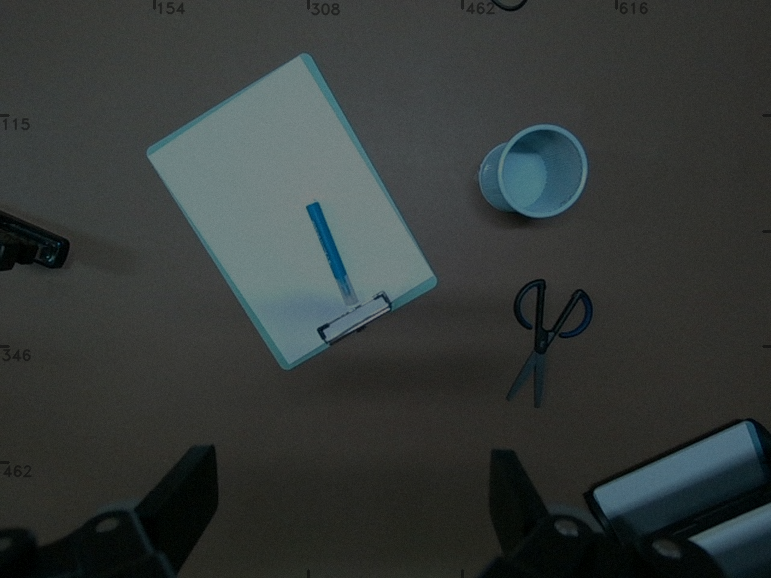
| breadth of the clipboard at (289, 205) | 222 mm |
